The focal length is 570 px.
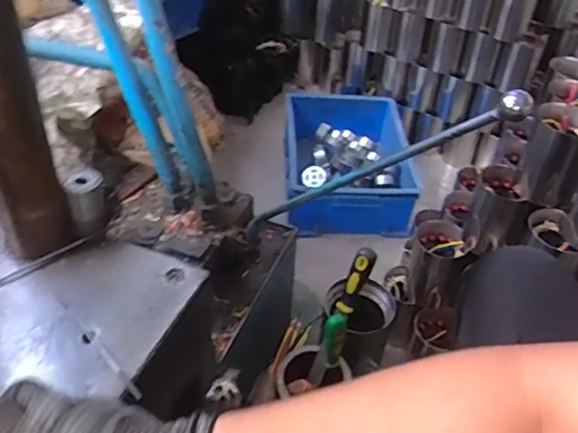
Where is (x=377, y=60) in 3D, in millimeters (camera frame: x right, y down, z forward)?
(247, -439, 1566)

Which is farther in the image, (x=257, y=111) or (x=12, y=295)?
(x=257, y=111)

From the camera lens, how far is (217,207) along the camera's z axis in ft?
2.751

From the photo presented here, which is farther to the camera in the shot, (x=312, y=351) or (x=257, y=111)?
(x=257, y=111)

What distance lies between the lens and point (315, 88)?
1.871 m

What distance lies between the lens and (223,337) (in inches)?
31.80

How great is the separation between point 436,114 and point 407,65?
0.182 meters

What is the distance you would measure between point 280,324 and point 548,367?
0.716 m

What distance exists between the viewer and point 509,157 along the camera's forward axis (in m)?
1.011

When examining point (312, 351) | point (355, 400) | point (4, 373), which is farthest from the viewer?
point (312, 351)

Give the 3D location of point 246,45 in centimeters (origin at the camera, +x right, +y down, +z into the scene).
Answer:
(-12.5, -50.9, 169.1)

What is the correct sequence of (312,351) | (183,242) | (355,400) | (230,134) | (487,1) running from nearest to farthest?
1. (355,400)
2. (183,242)
3. (312,351)
4. (487,1)
5. (230,134)

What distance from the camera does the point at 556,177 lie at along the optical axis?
853 mm

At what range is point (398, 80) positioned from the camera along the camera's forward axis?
1569 millimetres

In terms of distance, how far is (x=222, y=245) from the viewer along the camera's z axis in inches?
33.69

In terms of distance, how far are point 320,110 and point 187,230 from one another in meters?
0.837

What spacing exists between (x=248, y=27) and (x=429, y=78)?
1.875ft

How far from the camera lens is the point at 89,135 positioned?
0.851m

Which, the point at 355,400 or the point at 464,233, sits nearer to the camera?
the point at 355,400

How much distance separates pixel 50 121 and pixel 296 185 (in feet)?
1.940

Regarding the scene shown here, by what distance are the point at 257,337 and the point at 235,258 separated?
220 mm

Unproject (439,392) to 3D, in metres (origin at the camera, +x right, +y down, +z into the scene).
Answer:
(0.102, 0.119, 0.391)

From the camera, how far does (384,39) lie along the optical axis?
1488mm
